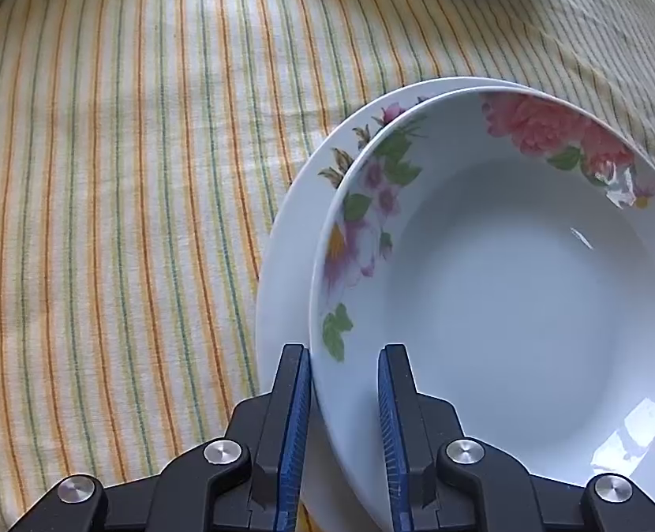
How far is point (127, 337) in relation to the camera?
0.481 ft

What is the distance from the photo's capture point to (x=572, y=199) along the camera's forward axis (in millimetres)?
179

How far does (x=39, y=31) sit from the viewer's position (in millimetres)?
169

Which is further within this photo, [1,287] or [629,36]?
[629,36]

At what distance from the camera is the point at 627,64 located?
259mm

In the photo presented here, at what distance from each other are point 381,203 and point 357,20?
0.367ft

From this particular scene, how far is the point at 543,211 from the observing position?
0.584 feet

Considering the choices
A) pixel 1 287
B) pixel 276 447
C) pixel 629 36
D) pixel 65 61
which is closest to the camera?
pixel 276 447

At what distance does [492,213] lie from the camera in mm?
172

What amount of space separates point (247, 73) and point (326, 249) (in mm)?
99

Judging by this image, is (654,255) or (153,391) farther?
(654,255)

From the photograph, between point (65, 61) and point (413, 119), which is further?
point (65, 61)

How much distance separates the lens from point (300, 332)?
126 millimetres

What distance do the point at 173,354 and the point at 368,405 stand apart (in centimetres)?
6.5

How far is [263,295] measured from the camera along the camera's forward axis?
0.426ft

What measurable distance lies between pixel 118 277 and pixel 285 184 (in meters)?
0.068

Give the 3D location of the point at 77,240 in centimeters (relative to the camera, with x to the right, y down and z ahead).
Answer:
(-8.6, -0.8, 15.2)

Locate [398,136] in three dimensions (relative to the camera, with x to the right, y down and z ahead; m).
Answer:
(0.022, -0.040, 0.144)

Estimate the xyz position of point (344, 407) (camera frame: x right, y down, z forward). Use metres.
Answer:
(0.004, 0.036, 0.121)

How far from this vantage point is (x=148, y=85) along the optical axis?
0.172 m

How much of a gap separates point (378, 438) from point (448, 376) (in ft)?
0.140

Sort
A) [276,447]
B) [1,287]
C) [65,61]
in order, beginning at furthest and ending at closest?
1. [65,61]
2. [1,287]
3. [276,447]

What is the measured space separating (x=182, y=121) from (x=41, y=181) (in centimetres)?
5.9
